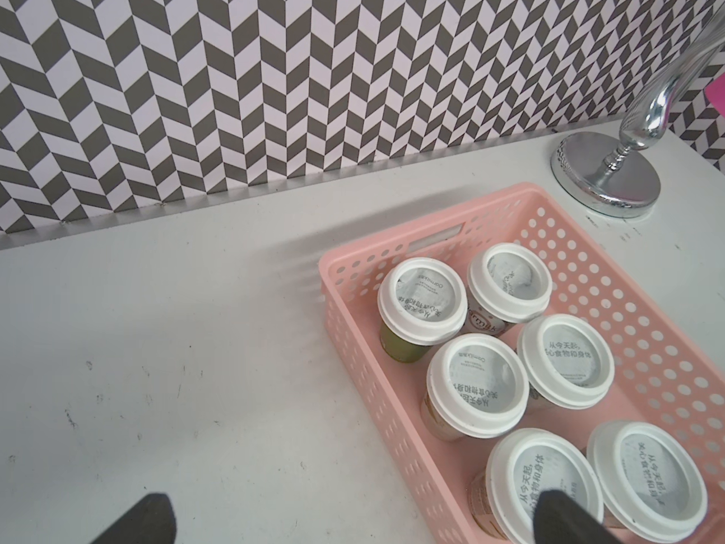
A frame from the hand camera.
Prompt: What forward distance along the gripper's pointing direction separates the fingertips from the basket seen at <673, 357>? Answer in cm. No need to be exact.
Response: About 20 cm

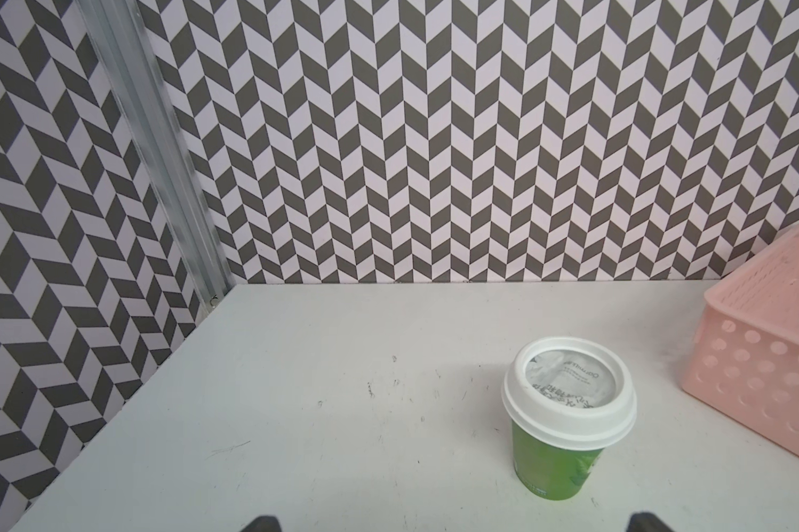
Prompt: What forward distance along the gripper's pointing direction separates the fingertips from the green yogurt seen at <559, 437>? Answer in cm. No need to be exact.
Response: About 7 cm

